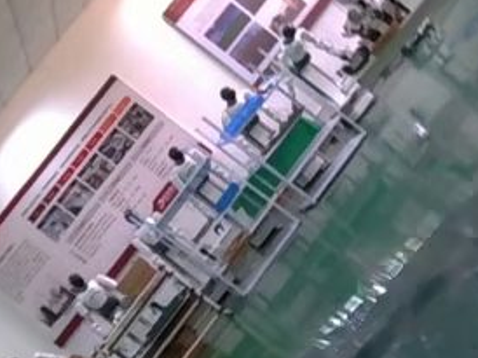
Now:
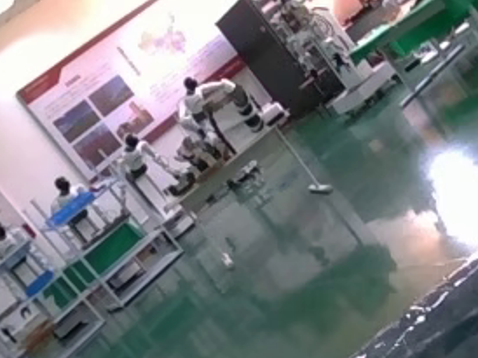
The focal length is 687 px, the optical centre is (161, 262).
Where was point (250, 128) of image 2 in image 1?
out of view
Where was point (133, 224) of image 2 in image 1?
[308, 117]
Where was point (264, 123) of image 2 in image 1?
out of view
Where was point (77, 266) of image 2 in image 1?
[261, 172]
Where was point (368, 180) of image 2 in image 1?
out of view
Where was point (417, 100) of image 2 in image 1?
out of view
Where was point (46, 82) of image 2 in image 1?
out of view
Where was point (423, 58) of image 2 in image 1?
out of view
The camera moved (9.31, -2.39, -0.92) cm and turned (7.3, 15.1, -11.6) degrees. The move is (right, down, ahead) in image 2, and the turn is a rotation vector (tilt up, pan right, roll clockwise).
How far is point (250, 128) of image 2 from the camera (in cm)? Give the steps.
Match in image 1: out of view, so can't triangulate
Depth by eye ≈ 518.5 cm
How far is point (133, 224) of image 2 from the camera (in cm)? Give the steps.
Match in image 1: (308, 117)
Lens distortion: small
With the camera's turn undone = (308, 117) rotated by (-7.3, -15.1, 11.6) degrees = (141, 222)
Parallax in x = 141 - 133 = 8 px, too small to triangulate
Depth by eye ≈ 739.3 cm
